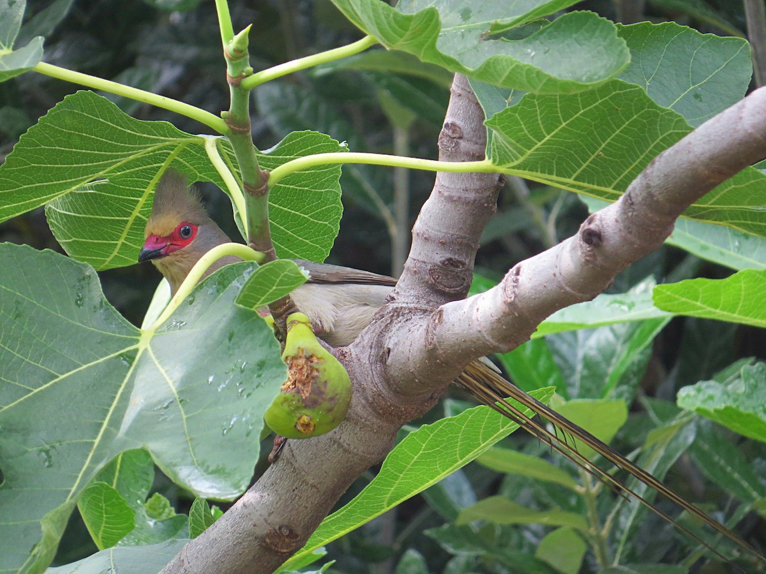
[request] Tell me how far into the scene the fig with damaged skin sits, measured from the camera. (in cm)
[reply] 56.1 cm.
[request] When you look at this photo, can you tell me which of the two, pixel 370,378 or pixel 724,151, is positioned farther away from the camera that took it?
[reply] Pixel 370,378.
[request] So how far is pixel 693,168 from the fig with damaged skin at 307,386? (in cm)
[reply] 20.9 cm.
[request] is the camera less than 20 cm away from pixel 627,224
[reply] No.
